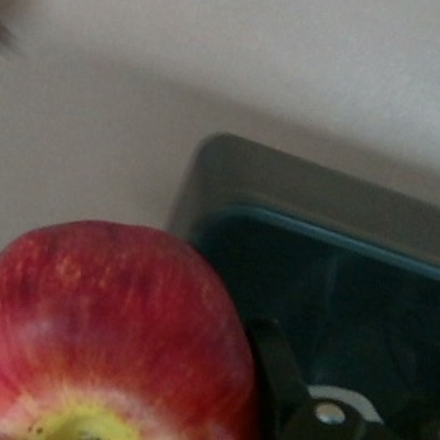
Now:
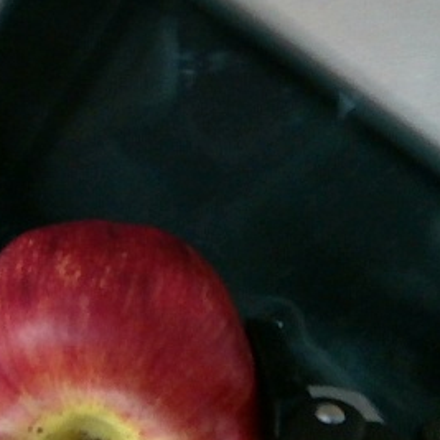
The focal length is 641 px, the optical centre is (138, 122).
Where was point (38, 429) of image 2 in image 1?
moved
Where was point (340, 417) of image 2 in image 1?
on the gripper
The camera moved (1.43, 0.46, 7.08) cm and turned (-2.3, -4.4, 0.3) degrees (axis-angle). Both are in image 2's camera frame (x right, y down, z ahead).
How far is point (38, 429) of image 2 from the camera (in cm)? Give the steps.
In image 1: it moved, so can't triangulate
Estimated depth ≈ 11.6 cm
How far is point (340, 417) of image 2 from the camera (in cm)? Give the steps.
In image 1: it moves with the camera, so can't triangulate
Estimated depth ≈ 10.9 cm
